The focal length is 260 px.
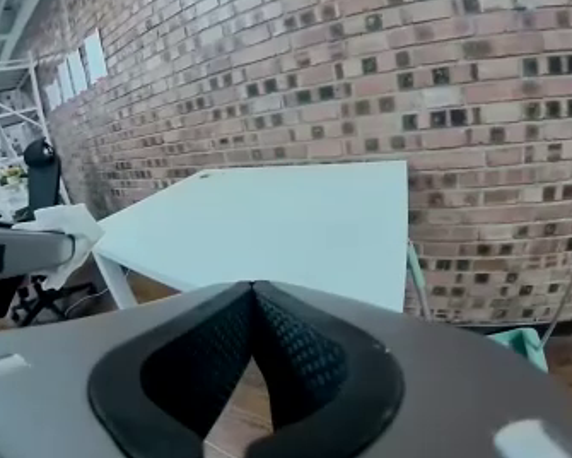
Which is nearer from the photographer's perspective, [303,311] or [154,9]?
[303,311]

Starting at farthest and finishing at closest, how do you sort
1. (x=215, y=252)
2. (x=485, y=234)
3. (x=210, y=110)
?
(x=210, y=110) > (x=485, y=234) > (x=215, y=252)

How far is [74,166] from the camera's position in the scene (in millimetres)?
1733

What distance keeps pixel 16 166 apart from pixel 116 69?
2215 mm

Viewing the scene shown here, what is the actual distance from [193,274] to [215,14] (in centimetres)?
89.0

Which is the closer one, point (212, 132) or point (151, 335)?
point (151, 335)

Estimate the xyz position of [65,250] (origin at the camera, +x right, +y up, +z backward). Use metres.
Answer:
(-0.172, -0.027, -0.167)

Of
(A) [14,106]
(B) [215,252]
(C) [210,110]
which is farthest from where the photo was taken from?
(A) [14,106]

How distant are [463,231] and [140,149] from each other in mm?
1492

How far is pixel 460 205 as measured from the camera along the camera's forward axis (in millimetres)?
736

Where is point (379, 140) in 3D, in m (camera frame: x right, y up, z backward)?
(0.291, 0.254, -0.734)

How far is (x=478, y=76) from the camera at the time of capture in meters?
0.53

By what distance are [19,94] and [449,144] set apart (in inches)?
157.14

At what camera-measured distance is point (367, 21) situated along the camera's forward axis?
1.833 feet

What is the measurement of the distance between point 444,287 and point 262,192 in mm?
743

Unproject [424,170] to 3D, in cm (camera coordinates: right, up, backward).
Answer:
(42.0, 15.8, -72.6)

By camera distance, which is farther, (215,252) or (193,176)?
(193,176)

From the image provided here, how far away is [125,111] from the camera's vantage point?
3.711 feet

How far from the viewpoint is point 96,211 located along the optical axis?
1844mm

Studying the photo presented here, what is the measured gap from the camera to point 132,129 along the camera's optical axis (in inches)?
45.99

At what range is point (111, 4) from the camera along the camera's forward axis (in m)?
0.81

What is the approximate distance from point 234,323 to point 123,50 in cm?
147.5

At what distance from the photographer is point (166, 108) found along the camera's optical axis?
3.277 feet
